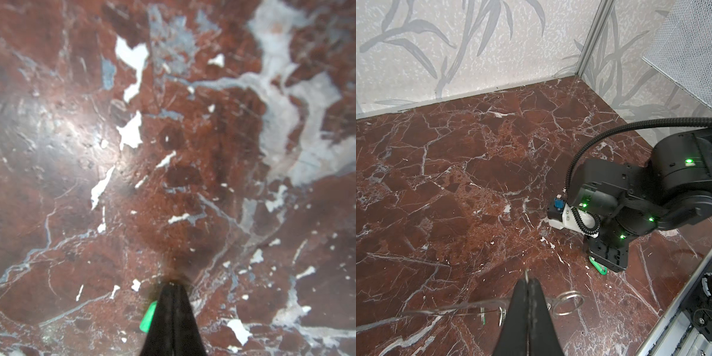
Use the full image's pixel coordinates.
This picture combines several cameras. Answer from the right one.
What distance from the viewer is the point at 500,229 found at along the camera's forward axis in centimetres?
42.1

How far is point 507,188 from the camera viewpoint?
47.8 cm

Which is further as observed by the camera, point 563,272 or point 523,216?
point 523,216

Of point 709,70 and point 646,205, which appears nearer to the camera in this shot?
point 646,205

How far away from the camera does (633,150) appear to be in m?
0.671

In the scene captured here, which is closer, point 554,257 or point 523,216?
point 554,257

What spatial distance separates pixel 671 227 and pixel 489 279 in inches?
11.81

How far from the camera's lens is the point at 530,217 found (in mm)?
452

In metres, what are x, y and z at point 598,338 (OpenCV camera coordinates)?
(0.114, 0.268, 0.360)

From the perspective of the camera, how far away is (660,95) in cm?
69.2

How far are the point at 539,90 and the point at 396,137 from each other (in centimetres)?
47.8

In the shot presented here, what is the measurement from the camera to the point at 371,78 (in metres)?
0.476

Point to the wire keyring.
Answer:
(568, 293)

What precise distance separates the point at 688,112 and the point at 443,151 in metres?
0.746

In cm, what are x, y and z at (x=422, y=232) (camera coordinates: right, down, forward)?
(-21.7, 9.9, 38.0)

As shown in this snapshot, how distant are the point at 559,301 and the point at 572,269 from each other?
0.064 m

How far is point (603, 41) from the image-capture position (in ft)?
2.558

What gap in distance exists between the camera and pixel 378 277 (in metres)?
0.327
